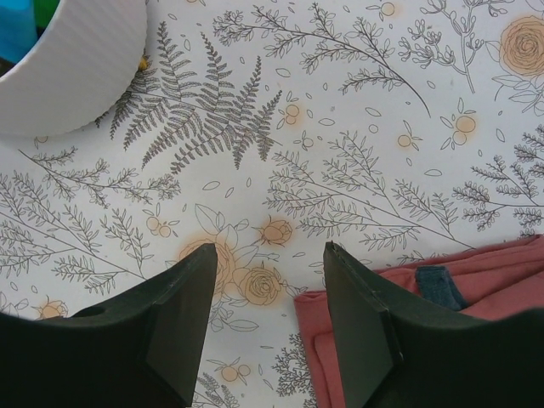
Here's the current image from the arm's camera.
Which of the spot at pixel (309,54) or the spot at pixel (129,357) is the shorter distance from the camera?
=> The spot at pixel (129,357)
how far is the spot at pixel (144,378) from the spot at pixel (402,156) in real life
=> 0.206 meters
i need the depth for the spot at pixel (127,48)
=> 0.190 meters
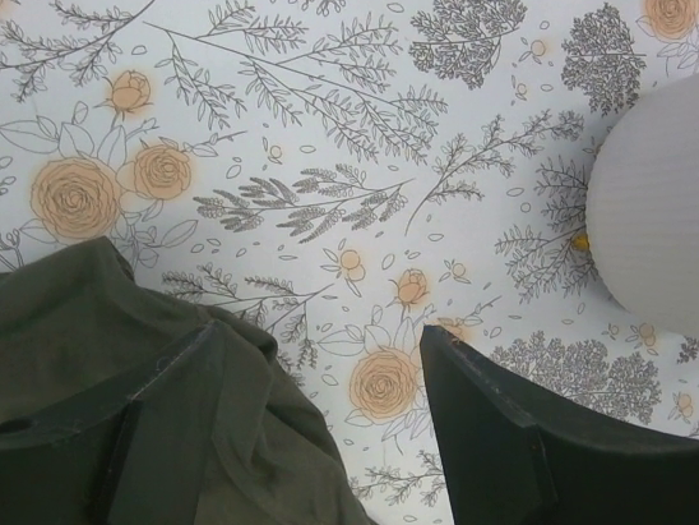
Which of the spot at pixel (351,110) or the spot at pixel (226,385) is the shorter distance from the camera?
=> The spot at pixel (226,385)
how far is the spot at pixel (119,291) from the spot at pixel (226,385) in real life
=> 0.060 meters
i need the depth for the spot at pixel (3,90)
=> 0.217 meters
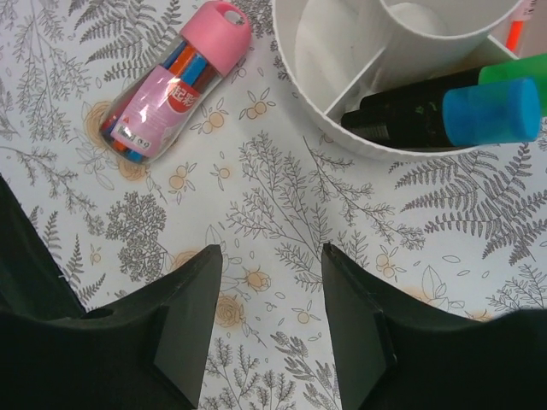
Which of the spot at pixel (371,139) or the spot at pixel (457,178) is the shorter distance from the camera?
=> The spot at pixel (371,139)
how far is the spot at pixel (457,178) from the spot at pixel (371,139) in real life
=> 0.093 meters
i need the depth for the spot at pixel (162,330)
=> 0.072 meters
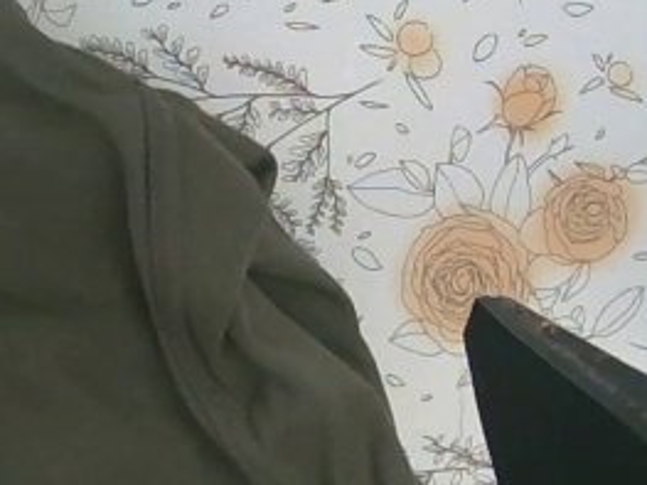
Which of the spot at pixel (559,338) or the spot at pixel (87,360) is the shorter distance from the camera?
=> The spot at pixel (559,338)
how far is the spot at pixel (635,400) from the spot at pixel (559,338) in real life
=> 0.022 meters
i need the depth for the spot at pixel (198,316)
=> 0.225 meters
